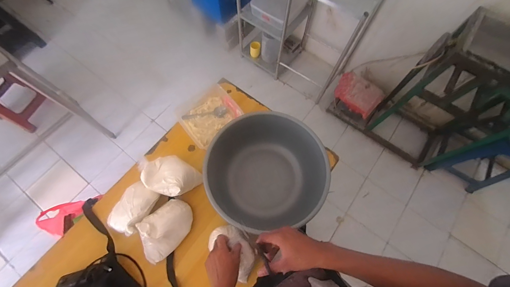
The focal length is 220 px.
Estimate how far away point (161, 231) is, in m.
0.646
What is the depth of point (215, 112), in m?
0.839
